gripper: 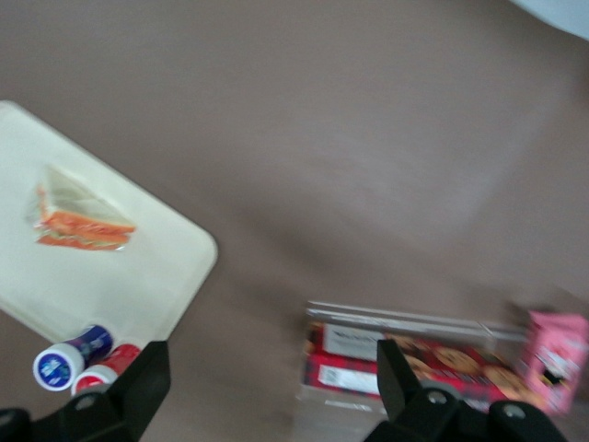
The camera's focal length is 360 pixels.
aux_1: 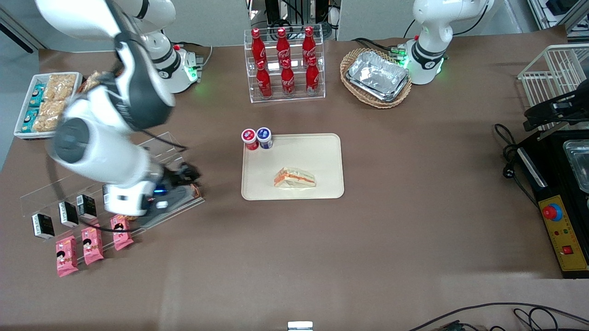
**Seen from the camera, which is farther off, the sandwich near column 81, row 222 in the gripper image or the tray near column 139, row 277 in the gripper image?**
The tray.

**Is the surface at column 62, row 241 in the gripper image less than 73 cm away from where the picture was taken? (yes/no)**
Yes.

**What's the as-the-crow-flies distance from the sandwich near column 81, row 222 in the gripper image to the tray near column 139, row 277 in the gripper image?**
Roughly 11.5 cm.

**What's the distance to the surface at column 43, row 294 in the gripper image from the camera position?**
Roughly 51.6 cm.

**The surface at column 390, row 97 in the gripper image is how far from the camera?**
Roughly 44.9 cm.

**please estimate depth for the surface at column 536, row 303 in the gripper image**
Roughly 46.0 cm.

